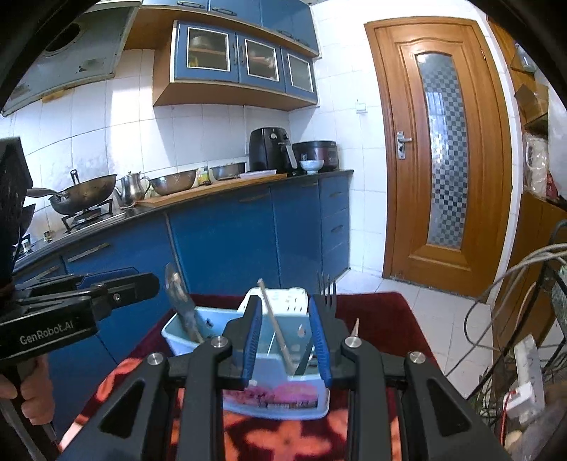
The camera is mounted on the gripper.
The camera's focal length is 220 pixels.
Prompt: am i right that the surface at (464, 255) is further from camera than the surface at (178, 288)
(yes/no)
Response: Yes.

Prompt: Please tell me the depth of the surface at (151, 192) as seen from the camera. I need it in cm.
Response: 90.3

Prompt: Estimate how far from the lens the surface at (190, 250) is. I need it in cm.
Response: 70.8

